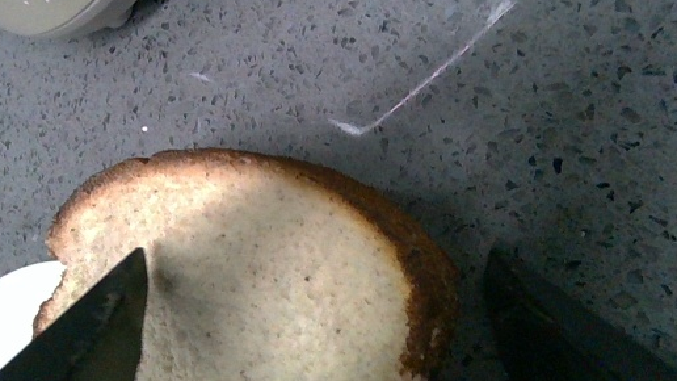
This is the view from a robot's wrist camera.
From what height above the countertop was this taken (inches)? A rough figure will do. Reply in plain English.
The camera is at 4 in.
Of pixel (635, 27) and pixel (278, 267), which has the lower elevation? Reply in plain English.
Pixel (635, 27) is lower.
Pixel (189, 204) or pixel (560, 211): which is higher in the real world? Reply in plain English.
Pixel (189, 204) is higher.
